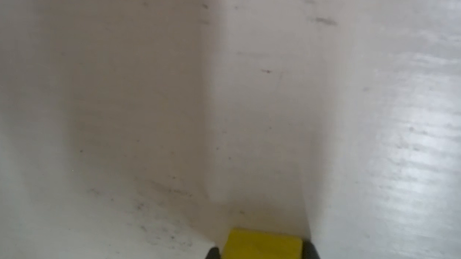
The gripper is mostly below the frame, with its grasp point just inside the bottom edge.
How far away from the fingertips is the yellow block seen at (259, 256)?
0.9 cm
